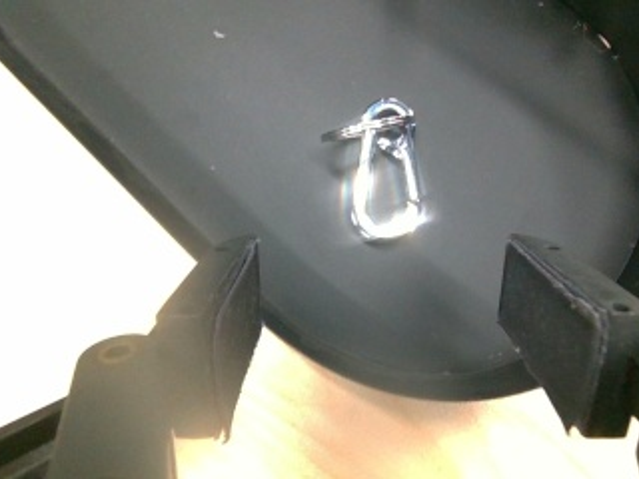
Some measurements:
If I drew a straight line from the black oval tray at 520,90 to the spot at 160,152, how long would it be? Roughly 5.1 inches
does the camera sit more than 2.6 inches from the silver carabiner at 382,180 Yes
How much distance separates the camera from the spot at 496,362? Roughly 5.5 inches
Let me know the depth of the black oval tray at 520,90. Roughly 5.9 inches
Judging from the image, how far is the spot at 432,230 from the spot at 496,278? Roughly 1.1 inches
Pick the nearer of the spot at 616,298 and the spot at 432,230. The spot at 616,298
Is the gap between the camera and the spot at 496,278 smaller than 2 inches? No
